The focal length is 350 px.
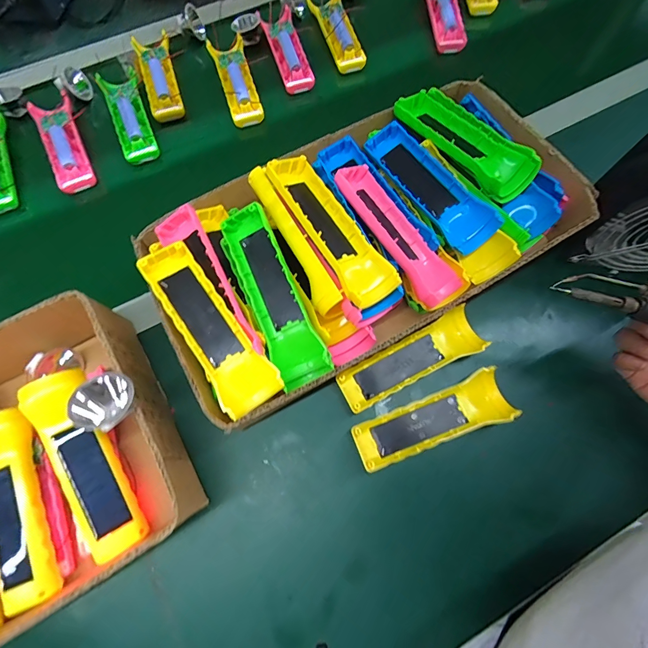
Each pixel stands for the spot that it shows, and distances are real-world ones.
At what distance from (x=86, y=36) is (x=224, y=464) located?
64.5 cm

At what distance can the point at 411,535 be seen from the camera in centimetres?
32.3

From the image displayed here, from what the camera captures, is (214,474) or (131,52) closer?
(214,474)

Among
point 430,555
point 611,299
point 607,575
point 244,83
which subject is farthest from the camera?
point 244,83

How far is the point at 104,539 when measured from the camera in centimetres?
28.6

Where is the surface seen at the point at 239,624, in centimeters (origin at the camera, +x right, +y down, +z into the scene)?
(-7.2, 25.9, 30.5)

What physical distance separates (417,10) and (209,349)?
61.4cm

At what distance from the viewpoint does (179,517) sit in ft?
0.870

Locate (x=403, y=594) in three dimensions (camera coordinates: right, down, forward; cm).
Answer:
(6.9, 23.4, 30.8)

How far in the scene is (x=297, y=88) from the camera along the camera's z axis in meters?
0.498

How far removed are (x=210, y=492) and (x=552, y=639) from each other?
27.4cm

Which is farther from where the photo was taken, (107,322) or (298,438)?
(298,438)

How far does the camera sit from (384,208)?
1.169 ft

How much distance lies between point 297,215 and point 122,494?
28.2 centimetres

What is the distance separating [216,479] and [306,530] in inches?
3.83

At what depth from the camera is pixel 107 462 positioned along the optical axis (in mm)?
302

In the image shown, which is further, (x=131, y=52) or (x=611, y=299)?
(x=131, y=52)

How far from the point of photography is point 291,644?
0.301 meters

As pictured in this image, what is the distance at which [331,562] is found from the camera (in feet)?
1.049

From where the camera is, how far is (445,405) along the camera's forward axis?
35.6cm

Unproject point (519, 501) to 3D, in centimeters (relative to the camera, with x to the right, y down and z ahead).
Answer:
(18.1, 16.5, 33.0)

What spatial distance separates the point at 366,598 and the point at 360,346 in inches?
8.72

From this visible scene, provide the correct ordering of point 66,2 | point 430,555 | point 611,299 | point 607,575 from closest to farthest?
1. point 607,575
2. point 611,299
3. point 430,555
4. point 66,2
